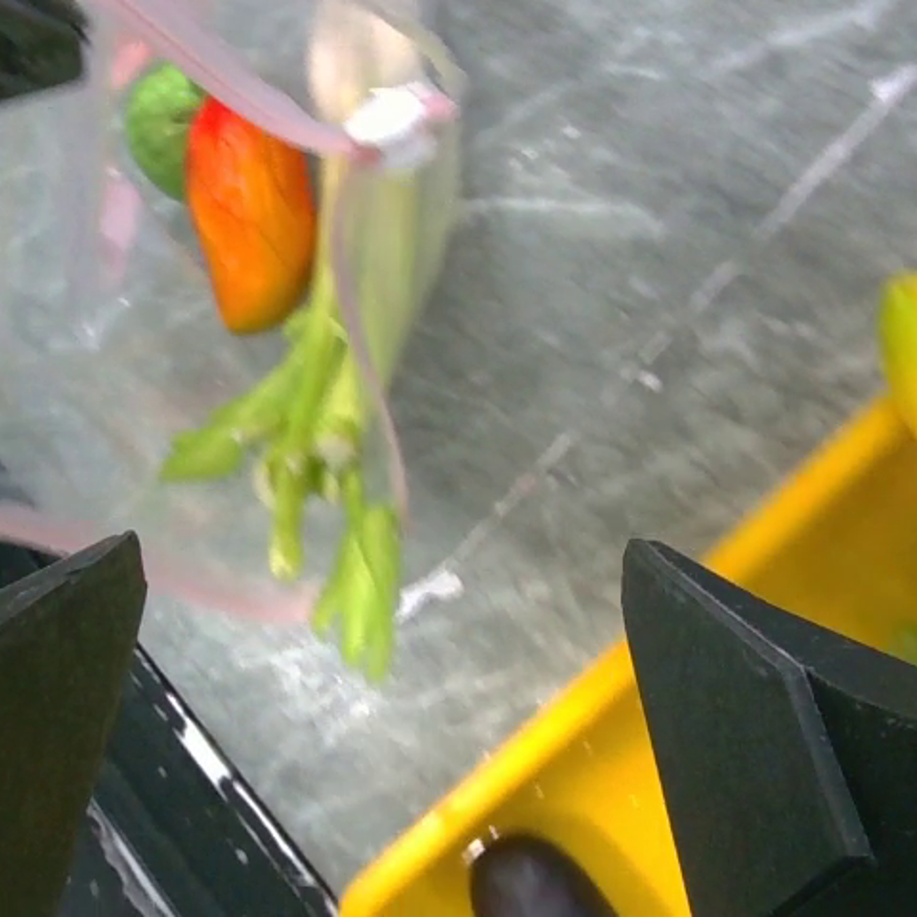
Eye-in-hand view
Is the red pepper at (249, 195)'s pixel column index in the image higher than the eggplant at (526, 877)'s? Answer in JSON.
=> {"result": "no"}
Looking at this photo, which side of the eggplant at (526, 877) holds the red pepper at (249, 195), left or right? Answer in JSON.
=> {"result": "left"}
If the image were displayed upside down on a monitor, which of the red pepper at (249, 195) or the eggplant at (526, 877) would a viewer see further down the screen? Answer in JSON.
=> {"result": "the red pepper"}
